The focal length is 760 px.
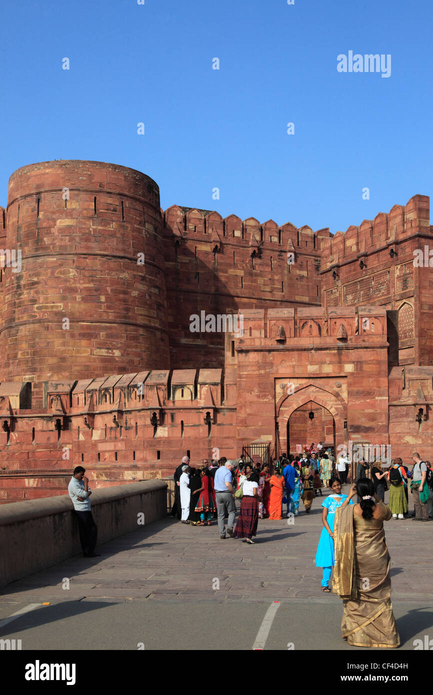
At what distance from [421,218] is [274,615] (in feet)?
72.7

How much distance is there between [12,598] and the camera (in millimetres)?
6258

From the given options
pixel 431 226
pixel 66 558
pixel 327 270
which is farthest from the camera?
pixel 327 270

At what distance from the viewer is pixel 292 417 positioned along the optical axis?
96.8ft

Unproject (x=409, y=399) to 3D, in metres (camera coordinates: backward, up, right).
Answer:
(-18.12, -1.23, 4.60)

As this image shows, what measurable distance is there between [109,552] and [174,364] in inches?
791

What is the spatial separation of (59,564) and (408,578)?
3595mm

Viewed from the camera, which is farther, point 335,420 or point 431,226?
point 431,226

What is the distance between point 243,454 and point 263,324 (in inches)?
128

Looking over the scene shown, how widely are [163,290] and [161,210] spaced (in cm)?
509

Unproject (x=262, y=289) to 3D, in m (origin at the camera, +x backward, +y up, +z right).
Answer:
(-31.47, 2.41, 1.89)

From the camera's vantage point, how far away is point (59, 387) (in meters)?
21.4

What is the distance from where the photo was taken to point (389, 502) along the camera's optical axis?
12.7 m

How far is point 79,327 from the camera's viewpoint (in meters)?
23.8

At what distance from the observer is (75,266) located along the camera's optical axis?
78.7 ft

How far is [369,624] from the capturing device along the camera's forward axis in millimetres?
4832

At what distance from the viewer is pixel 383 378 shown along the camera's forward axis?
60.3 feet

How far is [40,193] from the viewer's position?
24422mm

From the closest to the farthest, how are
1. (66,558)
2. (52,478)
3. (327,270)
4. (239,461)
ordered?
1. (66,558)
2. (239,461)
3. (52,478)
4. (327,270)

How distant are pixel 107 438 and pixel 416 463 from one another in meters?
9.93

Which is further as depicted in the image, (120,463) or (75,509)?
(120,463)

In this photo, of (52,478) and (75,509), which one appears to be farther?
(52,478)

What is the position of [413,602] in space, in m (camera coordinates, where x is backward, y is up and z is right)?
(-6.03, -2.02, 1.56)
